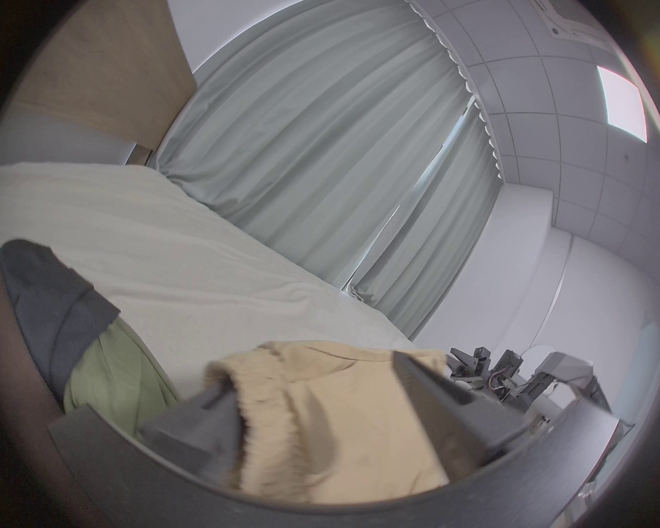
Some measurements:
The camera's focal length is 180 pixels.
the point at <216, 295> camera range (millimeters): 276
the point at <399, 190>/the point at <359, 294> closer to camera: point at <399, 190>
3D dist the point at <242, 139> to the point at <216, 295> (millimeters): 850
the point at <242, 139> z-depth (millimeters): 725
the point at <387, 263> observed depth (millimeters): 1381
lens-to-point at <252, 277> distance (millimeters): 460
